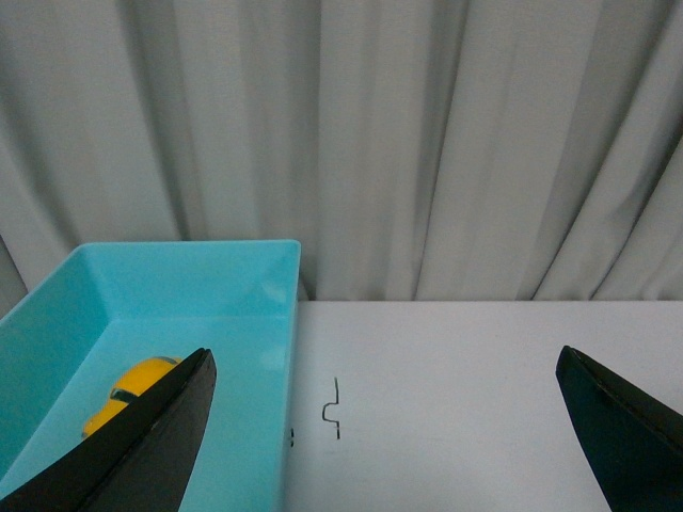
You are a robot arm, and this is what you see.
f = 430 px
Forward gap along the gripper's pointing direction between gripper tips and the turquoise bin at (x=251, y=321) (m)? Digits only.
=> 0.321
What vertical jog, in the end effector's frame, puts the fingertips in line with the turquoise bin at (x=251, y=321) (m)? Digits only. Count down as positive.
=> 0.241
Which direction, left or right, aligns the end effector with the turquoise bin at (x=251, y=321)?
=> left
